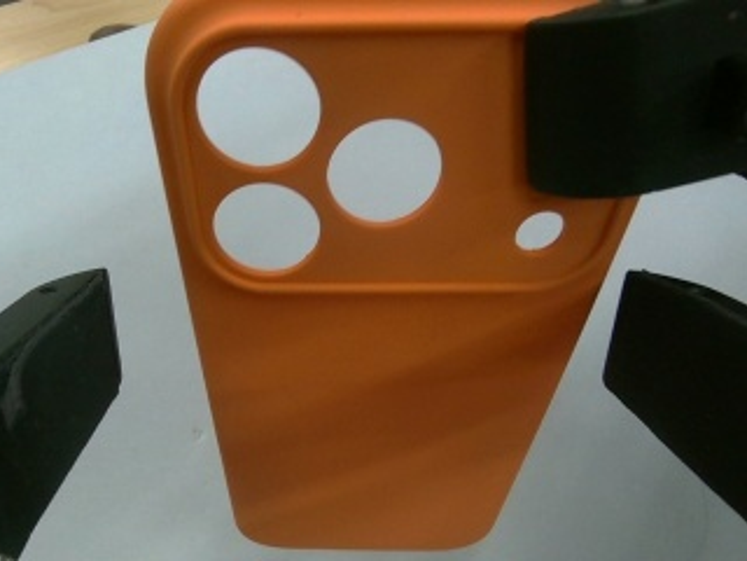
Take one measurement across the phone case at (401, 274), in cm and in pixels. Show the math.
Actual size ≈ 6.0 cm
Endpoints: (185, 274), (603, 274)
Apparent size = 603 − 185 = 418 px
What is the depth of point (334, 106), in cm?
7.1
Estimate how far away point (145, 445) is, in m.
0.200
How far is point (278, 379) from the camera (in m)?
0.087
